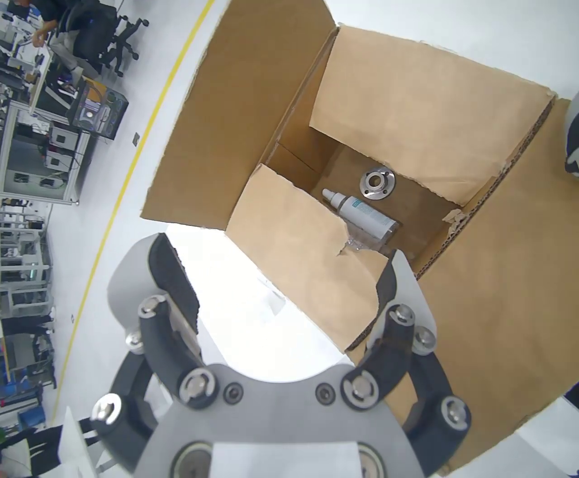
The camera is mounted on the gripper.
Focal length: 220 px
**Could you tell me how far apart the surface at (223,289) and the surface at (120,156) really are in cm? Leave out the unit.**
256.0

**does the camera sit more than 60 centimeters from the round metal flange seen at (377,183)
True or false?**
False.

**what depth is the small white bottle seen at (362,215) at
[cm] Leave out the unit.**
34.7

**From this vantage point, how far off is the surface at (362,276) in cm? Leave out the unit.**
22.4

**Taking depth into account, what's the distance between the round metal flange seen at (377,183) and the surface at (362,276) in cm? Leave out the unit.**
21.4

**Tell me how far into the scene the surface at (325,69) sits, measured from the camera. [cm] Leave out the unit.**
26.9

